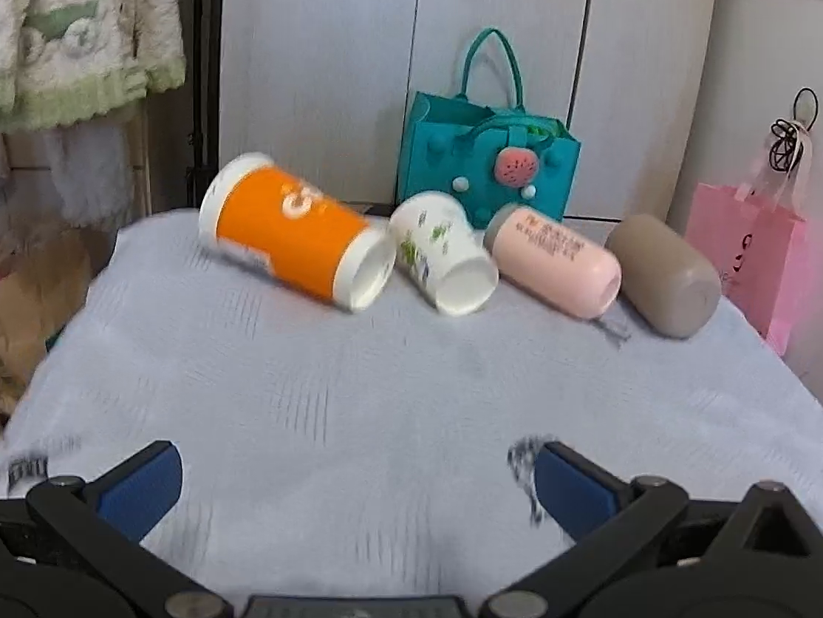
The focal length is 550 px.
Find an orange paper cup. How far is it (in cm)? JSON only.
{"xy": [270, 219], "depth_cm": 39.2}
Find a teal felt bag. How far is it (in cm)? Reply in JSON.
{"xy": [491, 159], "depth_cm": 86.2}
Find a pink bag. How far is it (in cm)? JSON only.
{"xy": [753, 239], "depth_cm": 83.8}
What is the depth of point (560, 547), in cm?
24.4
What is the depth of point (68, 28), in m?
0.56
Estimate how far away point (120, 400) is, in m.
0.30
